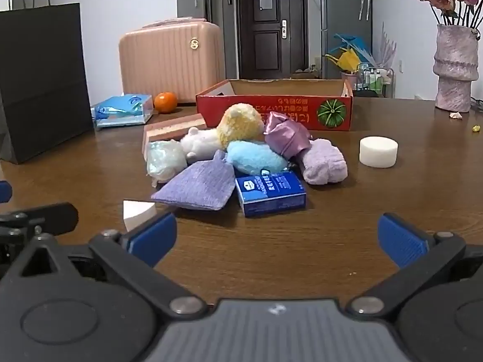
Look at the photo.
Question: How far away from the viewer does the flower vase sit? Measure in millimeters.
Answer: Approximately 719 mm.

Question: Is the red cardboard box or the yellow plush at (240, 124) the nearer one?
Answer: The yellow plush.

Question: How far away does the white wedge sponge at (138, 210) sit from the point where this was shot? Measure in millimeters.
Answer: It's roughly 318 mm from the lens.

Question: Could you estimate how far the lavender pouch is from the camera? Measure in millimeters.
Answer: I'd say 337 mm.

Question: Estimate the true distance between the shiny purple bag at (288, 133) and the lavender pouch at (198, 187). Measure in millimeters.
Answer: They're about 139 mm apart.

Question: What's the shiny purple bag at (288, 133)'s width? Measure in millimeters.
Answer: It's about 64 mm across.

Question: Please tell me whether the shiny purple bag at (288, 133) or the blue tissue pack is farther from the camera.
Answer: Probably the shiny purple bag.

